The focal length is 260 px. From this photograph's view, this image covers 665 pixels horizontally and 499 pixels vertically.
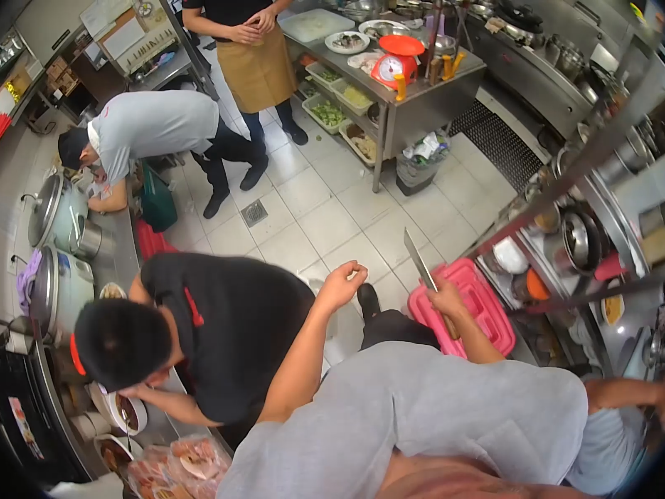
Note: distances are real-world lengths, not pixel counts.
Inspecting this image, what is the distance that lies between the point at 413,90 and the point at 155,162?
183.1 cm

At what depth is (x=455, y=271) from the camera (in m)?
0.849

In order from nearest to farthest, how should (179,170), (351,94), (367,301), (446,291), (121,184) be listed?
(446,291) < (121,184) < (351,94) < (367,301) < (179,170)

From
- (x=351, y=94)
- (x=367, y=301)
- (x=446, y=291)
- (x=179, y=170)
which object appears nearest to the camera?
(x=446, y=291)

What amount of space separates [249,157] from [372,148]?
866 mm

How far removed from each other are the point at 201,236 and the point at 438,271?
1.486 metres

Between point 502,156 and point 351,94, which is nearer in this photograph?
point 351,94

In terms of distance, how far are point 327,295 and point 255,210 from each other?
1268 millimetres

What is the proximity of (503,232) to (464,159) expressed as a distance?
114.1 centimetres

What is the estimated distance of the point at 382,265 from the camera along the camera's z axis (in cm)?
143.8

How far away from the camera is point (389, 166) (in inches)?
54.73

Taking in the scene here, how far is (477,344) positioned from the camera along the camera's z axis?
0.428 m

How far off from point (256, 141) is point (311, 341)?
1635 millimetres

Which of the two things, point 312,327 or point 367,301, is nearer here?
point 312,327

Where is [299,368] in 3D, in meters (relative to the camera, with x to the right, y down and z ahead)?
(-0.058, 0.213, 0.417)

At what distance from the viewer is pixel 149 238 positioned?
3.210 ft

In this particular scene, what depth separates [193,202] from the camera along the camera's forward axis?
1667 millimetres

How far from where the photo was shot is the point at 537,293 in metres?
0.685

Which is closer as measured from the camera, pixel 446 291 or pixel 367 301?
pixel 446 291

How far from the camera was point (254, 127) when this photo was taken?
161.5 centimetres

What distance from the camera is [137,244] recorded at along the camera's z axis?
2.600ft

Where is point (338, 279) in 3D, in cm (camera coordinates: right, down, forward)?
(1.2, 6.0, 51.6)

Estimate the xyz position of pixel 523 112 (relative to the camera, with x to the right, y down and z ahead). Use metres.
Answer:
(1.643, -1.119, 1.480)
